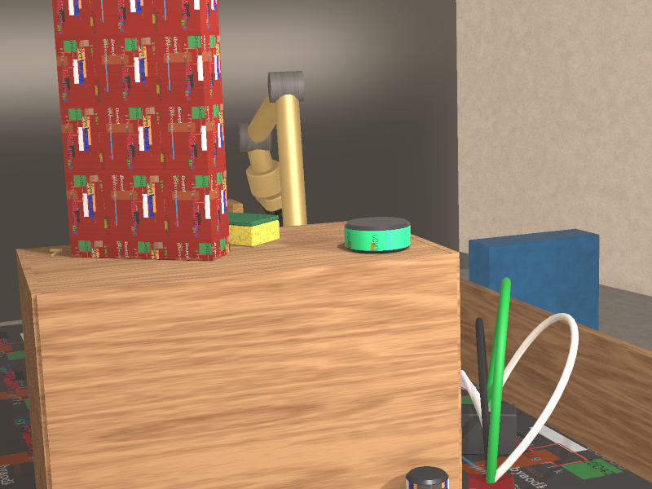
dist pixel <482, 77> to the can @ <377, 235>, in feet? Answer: 18.5 feet.
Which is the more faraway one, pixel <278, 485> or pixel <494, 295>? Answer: Pixel <494, 295>.
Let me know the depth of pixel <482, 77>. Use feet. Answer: 22.5 feet.
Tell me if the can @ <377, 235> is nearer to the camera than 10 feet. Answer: Yes.
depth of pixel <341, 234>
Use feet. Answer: 5.1 feet.
